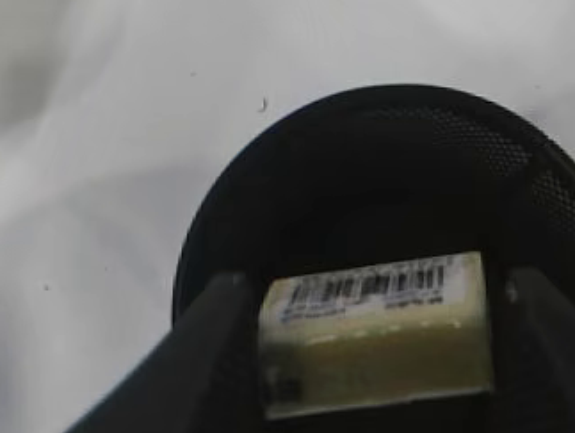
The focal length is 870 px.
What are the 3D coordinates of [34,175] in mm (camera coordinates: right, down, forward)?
(-75, -13, 271)

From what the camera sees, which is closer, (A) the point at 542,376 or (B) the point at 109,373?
(A) the point at 542,376

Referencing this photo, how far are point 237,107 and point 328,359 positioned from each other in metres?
0.162

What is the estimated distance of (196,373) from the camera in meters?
0.093

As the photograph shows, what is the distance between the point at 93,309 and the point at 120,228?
24 mm

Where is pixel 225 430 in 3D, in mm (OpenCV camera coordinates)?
(-7, 23, 101)

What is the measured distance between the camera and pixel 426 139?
0.584 ft

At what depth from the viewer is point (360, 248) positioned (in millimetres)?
252

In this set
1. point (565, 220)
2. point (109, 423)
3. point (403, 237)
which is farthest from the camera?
point (403, 237)

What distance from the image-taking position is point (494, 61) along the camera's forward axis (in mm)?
266

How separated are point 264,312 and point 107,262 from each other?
0.491ft

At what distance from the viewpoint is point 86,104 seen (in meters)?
0.273

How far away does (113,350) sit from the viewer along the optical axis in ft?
0.855

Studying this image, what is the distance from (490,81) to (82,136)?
12.6 centimetres

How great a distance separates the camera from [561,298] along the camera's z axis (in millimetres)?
105

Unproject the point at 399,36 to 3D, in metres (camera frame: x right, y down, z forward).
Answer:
(0.035, -0.056, 0.269)

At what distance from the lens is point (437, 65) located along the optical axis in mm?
267

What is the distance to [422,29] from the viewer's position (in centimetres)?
26.9

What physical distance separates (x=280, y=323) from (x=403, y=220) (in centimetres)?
13.7

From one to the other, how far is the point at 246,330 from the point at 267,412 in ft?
0.056

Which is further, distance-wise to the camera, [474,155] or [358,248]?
[358,248]

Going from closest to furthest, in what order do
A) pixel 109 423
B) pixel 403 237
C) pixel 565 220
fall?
1. pixel 109 423
2. pixel 565 220
3. pixel 403 237

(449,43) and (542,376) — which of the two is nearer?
(542,376)
